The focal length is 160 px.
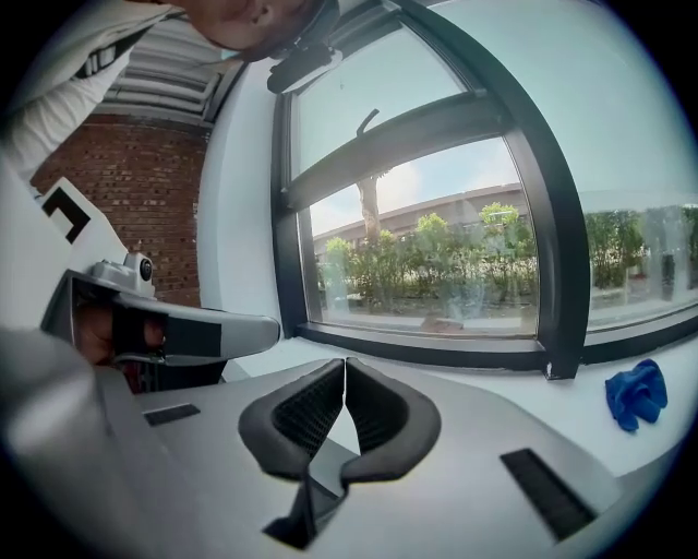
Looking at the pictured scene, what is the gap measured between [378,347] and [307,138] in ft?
3.116

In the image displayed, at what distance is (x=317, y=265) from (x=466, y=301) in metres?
0.597

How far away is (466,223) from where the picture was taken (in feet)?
1.253

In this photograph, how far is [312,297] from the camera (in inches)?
30.22

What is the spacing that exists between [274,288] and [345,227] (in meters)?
0.405

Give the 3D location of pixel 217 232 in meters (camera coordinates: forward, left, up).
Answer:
(0.504, 0.487, 0.157)

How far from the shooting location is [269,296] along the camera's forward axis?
666mm

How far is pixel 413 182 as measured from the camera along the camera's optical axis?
1.488 ft

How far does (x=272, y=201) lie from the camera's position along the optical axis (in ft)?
2.268

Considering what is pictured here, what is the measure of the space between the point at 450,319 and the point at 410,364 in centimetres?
17.5

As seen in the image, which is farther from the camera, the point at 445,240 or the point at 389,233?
the point at 389,233

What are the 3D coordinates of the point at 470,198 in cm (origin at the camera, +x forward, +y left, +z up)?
(36.4, -33.1, 20.8)

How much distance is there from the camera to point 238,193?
1.860ft

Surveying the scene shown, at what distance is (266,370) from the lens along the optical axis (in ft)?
1.416

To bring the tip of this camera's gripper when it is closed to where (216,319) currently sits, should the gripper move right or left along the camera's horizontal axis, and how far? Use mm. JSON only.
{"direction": "left", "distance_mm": 62}

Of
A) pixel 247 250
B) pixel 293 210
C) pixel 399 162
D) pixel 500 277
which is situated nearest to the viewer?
pixel 500 277

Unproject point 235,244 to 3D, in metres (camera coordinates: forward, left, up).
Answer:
(0.558, 0.442, 0.118)

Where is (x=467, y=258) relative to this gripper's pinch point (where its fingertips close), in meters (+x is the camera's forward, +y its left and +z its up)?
(0.284, -0.329, 0.097)

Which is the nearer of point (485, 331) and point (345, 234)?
point (485, 331)

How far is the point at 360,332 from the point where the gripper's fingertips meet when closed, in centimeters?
48.3

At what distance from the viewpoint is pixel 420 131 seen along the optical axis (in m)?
0.342

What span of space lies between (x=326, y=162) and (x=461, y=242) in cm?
53.0

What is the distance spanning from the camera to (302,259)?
76.3 cm

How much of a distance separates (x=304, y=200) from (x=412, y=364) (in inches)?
29.02

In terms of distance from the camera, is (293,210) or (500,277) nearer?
(500,277)

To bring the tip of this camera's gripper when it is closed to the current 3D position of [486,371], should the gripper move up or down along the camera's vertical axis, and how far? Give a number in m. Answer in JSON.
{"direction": "down", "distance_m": 0.173}

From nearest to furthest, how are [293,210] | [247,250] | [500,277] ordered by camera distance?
[500,277], [247,250], [293,210]
